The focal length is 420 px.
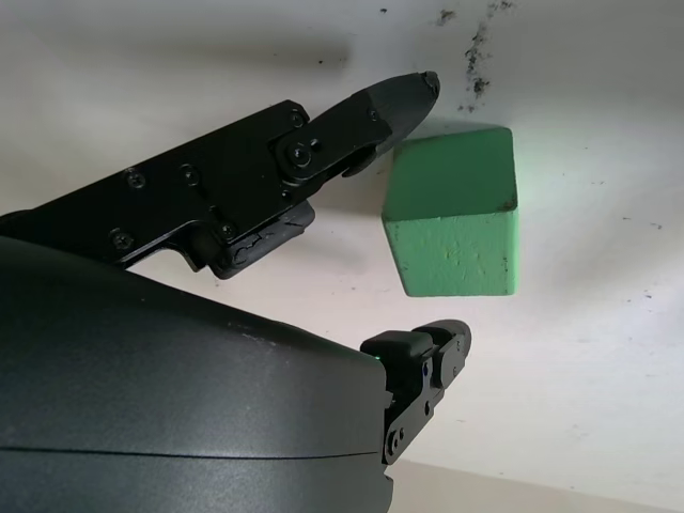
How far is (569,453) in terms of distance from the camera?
42.1 centimetres

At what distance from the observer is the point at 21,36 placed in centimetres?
17.8

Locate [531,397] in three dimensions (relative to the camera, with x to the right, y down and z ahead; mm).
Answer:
(147, 114, 341)

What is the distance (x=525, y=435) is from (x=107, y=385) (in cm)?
43.6

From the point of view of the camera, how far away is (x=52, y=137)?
0.724 ft

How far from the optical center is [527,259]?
0.221 m

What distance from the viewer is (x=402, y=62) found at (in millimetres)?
153

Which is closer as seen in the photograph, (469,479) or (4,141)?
(4,141)

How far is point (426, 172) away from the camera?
6.40 inches

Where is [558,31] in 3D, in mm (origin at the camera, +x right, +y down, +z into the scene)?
(68, -74, 136)

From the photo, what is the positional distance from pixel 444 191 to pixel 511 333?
0.162m

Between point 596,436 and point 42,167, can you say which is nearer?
point 42,167

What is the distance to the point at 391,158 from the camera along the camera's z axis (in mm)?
188

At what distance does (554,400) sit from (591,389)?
0.033 meters

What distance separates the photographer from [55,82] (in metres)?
0.193

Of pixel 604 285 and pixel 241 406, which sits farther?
pixel 604 285

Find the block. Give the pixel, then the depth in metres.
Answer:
(455,219), 0.145 metres

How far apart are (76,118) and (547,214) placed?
0.233m
